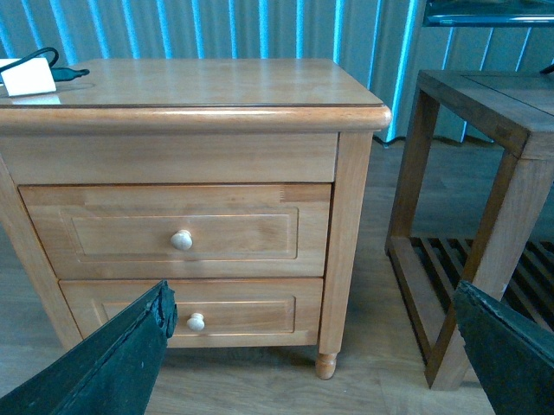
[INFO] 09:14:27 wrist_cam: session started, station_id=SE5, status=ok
Tell which is farther away: the spot at (197, 242) or the spot at (290, 122).
Answer: the spot at (197, 242)
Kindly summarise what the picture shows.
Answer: The picture shows a light wooden cabinet with drawers next to a darker slatted table, viewed from between the dark fingers of a gripper.
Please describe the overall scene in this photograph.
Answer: A light wooden cabinet with two visible drawers, each with a round pale knob, stands on a greyish wooden floor beside a darker table with a slatted lower shelf. Behind them is a ridged blue surface, and a white object with a dark cable rests on the left of the cabinet top. Dark gripper fingers extend into the view from the lower corners.
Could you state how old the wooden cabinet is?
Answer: The photo cannot tell its age.
Say how much deeper the spot at (174, 372) sits than the darker slatted side table at (485, 112).
Answer: 18.3 cm
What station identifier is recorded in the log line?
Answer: SE5
